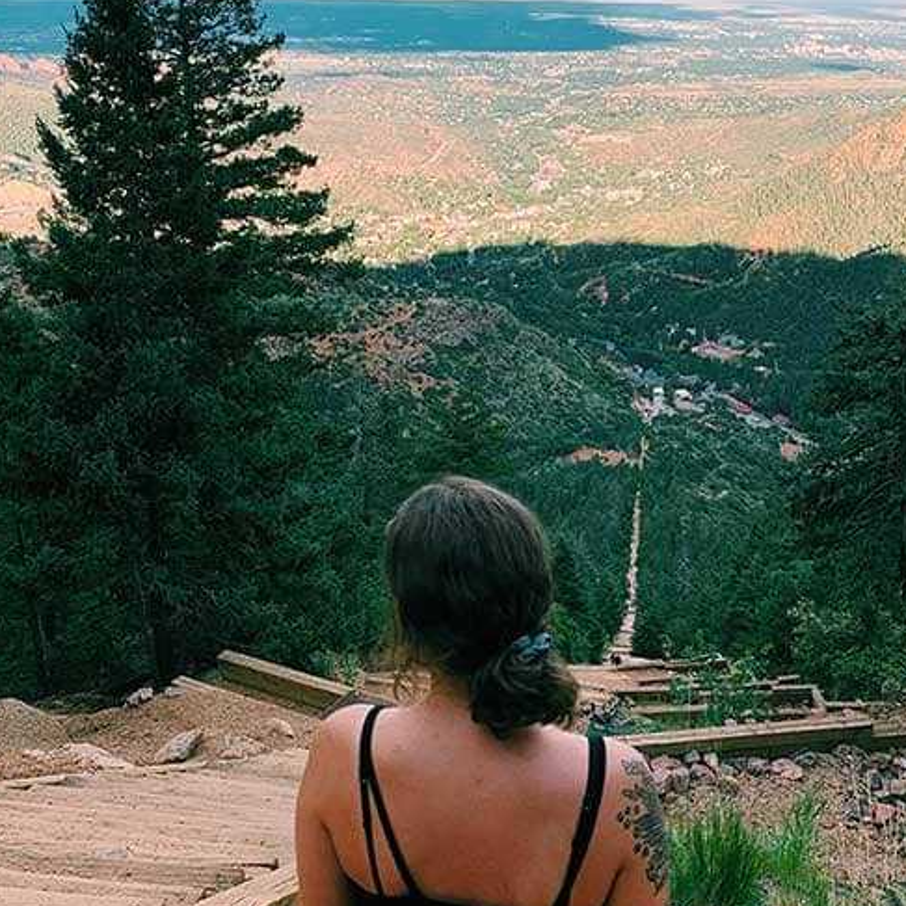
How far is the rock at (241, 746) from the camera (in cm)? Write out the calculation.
Edge pixels: (219, 749), (263, 750)
True span ≈ 30.8 cm
Span in pixels = √((263 - 219)² + (750 - 749)²) = 44 px
Focal length ≈ 1060 px
Distance = focal length · true span / span in pixels = 1060 · 30.8 / 44 = 742.0 cm
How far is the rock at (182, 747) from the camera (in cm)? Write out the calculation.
Edge pixels: (153, 761), (204, 736)
True span ≈ 38.2 cm
Span in pixels = √((204 - 153)² + (761 - 736)²) = 57 px
Distance = focal length · true span / span in pixels = 1060 · 38.2 / 57 = 710.4 cm
